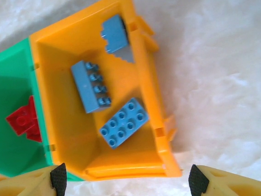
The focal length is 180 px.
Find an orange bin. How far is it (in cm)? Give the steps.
Pixel: (130, 168)
Endpoints: (91, 5), (115, 178)
Apparent size = √((115 − 91)² + (178 − 5)²) = 175 px
Real size ≈ 18.1 cm
Depth = focal length × real size ÷ apparent size = 180 × 18.1 ÷ 175 = 18.6 cm
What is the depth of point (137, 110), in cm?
20.8
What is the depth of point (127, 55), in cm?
18.6
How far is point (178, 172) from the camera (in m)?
0.176
